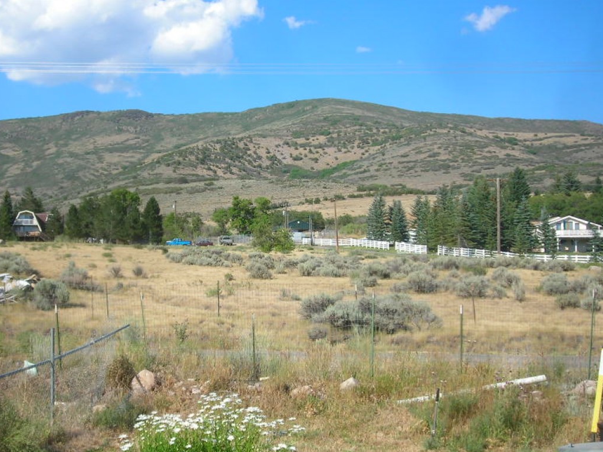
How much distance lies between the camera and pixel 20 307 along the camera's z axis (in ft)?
70.2

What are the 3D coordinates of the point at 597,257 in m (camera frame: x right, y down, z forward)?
(25.36, 2.73, 52.57)

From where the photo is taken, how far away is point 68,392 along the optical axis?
9588mm

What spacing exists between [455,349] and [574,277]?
25.3m

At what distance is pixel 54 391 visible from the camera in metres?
8.91

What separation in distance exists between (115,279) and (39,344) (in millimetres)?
21730

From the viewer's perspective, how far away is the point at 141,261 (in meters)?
47.1

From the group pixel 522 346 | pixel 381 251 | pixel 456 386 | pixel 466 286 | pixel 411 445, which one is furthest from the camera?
pixel 381 251

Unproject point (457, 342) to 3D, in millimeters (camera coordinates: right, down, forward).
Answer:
(4236, 3191, 16525)

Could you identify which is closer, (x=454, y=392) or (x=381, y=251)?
(x=454, y=392)

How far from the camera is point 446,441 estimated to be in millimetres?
8445

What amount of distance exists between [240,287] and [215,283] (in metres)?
3.33

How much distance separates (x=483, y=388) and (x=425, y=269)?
30.0 metres

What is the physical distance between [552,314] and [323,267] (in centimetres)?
1802

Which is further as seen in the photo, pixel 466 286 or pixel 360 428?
pixel 466 286

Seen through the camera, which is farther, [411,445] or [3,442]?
[411,445]

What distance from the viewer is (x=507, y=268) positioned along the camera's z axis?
4551 centimetres

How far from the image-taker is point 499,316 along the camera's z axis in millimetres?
21763

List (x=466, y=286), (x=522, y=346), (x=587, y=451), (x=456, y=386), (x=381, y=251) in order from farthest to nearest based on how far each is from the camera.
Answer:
1. (x=381, y=251)
2. (x=466, y=286)
3. (x=522, y=346)
4. (x=456, y=386)
5. (x=587, y=451)

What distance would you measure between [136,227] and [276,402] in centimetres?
6542

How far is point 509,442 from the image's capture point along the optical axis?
836 centimetres

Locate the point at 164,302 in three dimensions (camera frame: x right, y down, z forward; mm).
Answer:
(-5799, 3236, 24797)

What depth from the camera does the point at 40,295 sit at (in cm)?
2297
